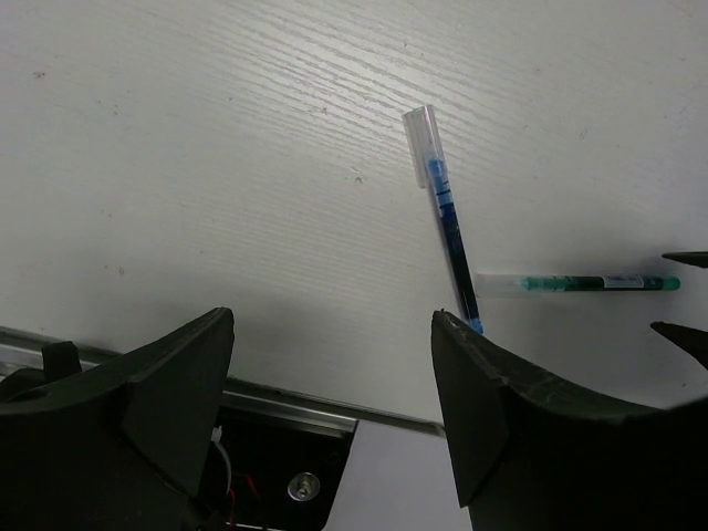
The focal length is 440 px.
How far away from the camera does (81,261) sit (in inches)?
9.21

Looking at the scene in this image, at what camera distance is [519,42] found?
247mm

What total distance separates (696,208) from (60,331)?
1.317 ft

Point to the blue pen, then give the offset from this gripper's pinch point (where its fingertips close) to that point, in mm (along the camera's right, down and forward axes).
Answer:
(448, 216), offset (65, -48, 104)

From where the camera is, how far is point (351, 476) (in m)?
0.280

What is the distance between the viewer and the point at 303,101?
0.773 feet

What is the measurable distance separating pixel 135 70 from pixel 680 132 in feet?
1.068

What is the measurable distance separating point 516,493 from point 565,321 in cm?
24.1

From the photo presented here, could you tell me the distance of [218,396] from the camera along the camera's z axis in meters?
0.136

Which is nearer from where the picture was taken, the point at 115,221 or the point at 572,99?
the point at 115,221

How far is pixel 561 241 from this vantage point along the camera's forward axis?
0.902ft

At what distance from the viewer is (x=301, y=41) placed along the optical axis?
23.0 centimetres

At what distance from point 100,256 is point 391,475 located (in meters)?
0.223

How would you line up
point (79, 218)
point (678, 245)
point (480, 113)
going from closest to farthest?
1. point (79, 218)
2. point (480, 113)
3. point (678, 245)

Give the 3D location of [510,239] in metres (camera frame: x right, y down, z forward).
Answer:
(0.102, -0.019, 0.269)

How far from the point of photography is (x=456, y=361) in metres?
0.115

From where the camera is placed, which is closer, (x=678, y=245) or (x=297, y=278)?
(x=297, y=278)

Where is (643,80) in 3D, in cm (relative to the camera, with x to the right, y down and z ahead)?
(18.2, -11.6, 26.3)
